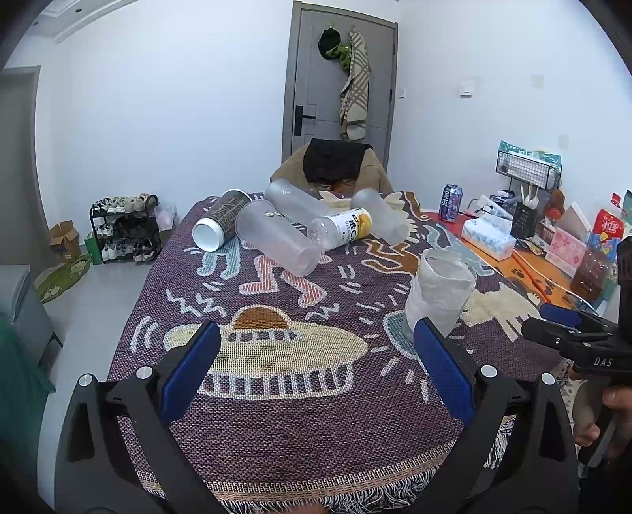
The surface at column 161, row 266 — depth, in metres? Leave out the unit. 0.339
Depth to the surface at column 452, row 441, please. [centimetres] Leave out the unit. 15.1
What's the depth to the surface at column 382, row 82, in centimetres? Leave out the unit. 159.0
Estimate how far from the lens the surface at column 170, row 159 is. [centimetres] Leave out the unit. 155.6
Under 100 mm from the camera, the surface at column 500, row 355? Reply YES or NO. NO
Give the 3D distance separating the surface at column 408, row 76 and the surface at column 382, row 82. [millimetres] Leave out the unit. 248
